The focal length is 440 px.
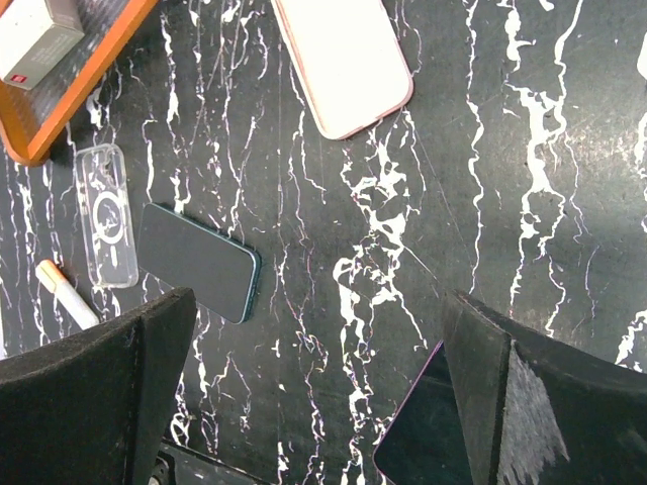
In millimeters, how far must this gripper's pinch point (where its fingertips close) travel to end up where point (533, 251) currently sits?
175

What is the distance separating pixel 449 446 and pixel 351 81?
26.5 cm

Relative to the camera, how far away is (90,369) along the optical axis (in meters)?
0.087

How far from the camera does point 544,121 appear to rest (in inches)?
10.01

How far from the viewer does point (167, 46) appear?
414mm

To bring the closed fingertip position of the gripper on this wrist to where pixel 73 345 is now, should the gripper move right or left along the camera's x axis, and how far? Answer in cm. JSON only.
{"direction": "left", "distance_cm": 5.1}

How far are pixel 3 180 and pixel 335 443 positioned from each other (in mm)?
564

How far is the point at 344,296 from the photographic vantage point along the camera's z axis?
0.338 meters

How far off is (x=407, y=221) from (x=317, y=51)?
0.144 m

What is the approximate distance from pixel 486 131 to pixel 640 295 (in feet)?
0.423

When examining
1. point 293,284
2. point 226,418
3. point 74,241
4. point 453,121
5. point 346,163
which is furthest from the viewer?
point 74,241

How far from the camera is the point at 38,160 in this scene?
520 millimetres

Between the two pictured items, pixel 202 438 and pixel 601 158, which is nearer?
pixel 601 158

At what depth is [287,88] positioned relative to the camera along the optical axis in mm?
347

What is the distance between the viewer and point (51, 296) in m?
0.568

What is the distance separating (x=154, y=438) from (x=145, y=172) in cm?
37.5

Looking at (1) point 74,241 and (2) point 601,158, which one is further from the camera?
(1) point 74,241

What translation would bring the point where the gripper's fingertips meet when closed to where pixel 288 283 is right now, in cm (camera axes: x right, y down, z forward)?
(-2.6, 1.5, 21.6)

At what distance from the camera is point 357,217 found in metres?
0.325

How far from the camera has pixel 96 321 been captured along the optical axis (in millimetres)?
513

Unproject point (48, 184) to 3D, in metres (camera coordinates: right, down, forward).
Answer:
(-0.337, -0.071, 0.545)

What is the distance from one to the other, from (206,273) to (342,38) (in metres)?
0.229

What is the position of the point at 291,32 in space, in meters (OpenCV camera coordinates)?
(-0.024, -0.160, 0.336)

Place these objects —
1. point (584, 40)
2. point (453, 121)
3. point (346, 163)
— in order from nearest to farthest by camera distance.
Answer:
1. point (584, 40)
2. point (453, 121)
3. point (346, 163)

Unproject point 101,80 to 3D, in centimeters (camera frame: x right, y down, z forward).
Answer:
(-23.4, -17.1, 47.0)

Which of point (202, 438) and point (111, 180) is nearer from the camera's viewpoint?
point (202, 438)

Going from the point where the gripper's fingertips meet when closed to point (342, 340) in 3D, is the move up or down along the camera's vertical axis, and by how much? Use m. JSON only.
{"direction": "down", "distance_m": 0.057}
